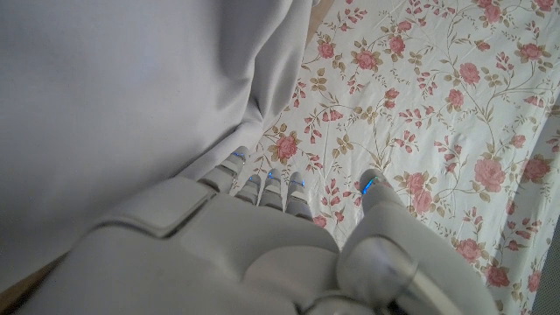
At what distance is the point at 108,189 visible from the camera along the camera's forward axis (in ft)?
0.501

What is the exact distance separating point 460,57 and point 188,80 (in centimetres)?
77.8

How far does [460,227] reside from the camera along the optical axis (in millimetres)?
516

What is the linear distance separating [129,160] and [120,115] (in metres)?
0.040

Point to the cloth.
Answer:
(114, 96)

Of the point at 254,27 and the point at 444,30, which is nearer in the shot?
the point at 254,27

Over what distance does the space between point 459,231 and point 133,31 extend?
72.3 cm

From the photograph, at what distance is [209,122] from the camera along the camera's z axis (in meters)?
0.228

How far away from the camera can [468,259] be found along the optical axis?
50.2 cm

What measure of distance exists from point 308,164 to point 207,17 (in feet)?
1.310

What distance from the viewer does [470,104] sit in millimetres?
565

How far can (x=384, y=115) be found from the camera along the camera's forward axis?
0.548 meters

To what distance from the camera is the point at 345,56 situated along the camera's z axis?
1.846 ft

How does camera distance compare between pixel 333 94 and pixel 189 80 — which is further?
pixel 333 94

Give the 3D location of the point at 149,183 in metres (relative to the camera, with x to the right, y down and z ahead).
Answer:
(-0.129, 0.017, 0.187)

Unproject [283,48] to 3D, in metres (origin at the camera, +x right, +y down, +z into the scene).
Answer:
(0.001, -0.124, 0.226)

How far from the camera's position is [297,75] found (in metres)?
0.291

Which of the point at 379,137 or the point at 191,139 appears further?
the point at 379,137
